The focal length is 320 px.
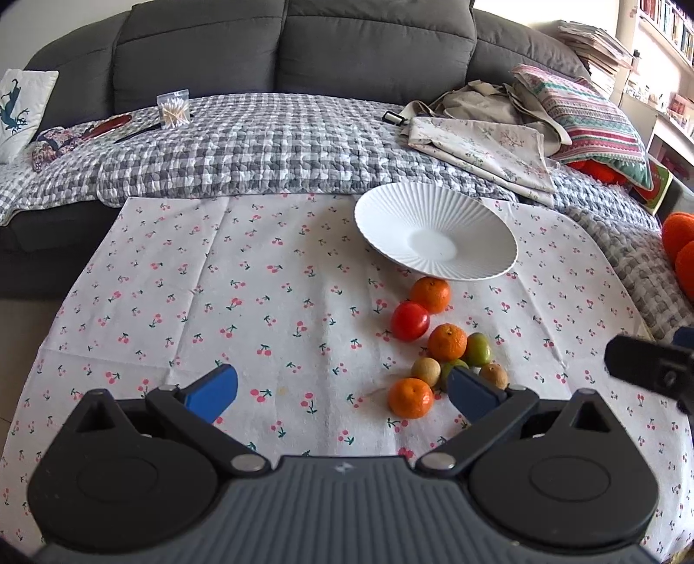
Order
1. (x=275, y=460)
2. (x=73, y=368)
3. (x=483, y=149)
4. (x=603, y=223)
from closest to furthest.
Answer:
1. (x=275, y=460)
2. (x=73, y=368)
3. (x=603, y=223)
4. (x=483, y=149)

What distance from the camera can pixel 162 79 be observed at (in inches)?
28.63

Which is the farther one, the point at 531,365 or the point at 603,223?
the point at 603,223

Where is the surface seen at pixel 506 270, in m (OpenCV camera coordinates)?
(0.186, -0.024, 0.332)

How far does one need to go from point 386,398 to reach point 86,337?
0.320 metres

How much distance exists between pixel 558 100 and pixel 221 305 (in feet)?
2.827

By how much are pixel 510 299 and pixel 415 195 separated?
20.4 cm

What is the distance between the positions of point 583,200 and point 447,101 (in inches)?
17.22

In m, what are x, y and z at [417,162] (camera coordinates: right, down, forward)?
(0.127, -0.217, 0.506)

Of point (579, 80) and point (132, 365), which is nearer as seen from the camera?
point (132, 365)

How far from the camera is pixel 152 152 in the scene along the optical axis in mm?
451

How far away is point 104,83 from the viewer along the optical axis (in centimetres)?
69.3

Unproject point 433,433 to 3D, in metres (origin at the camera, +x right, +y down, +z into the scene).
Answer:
(0.075, 0.117, 0.241)

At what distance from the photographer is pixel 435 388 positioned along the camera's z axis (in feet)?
0.887

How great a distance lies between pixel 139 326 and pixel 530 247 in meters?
0.536

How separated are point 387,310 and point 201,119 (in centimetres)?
57.2

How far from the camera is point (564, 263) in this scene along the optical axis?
409 millimetres

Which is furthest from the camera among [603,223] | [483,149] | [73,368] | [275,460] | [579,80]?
[579,80]

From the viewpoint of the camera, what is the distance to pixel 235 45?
2.359ft

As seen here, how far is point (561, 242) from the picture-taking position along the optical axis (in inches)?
17.22

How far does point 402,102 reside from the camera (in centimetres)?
80.9

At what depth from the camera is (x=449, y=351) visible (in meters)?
0.281

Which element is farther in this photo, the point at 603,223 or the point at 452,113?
the point at 452,113
